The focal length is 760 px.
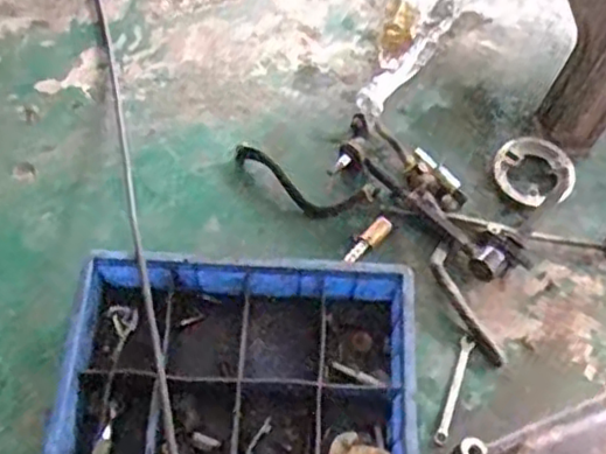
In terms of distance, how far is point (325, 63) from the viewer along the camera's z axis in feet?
4.447

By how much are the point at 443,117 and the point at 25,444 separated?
82.6 cm

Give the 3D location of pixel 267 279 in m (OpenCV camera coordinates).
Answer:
(-0.049, 0.073, 1.052)

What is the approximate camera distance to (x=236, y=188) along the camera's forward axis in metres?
1.219

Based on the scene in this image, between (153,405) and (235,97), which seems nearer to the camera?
(153,405)

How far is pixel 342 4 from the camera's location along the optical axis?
1.411 meters

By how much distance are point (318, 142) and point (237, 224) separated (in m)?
0.198

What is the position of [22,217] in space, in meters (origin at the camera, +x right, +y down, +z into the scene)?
(-0.448, -0.015, 1.202)

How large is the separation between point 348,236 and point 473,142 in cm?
28.0

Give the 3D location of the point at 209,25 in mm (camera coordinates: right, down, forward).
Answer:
(-173, -374, 1402)

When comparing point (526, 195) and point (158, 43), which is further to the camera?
point (158, 43)

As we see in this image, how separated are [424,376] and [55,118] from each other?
746 mm

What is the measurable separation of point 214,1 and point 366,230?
578mm

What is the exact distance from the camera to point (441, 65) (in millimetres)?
1351

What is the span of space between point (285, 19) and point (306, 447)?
78.9 centimetres

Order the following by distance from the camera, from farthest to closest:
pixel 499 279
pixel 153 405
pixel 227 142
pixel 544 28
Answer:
pixel 544 28 → pixel 227 142 → pixel 499 279 → pixel 153 405

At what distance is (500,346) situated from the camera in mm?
1103

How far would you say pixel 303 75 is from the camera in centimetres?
134.2

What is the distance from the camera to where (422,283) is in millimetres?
1134

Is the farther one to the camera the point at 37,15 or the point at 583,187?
the point at 37,15

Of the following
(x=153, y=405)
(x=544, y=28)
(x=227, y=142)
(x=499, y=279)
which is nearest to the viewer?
(x=153, y=405)

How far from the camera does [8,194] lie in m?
1.226

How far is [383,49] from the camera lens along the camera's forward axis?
137.1 centimetres
